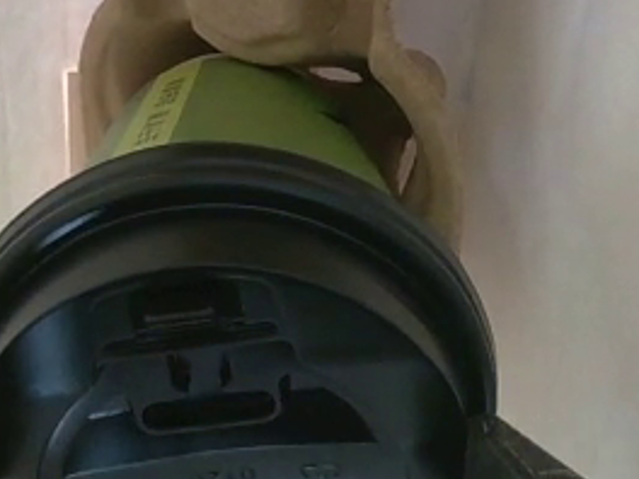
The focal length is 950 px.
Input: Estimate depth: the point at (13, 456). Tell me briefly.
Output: From the viewpoint of this photo, the point at (13, 456) is 0.133 m away.
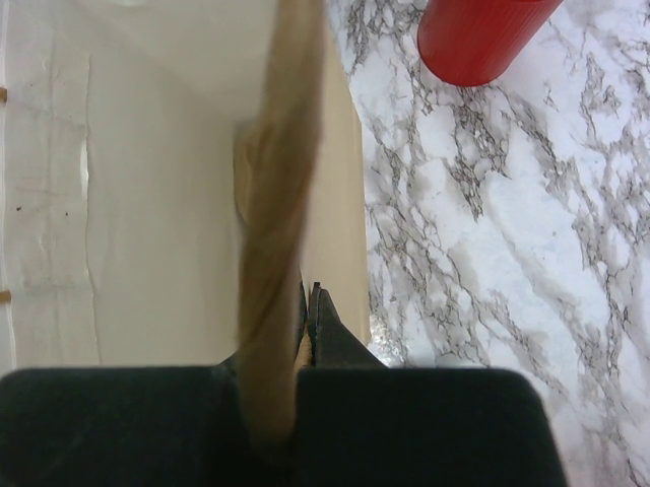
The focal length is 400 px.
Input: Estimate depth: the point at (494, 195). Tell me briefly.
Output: From the viewpoint of this photo, the point at (494, 195) is 0.414 m away.
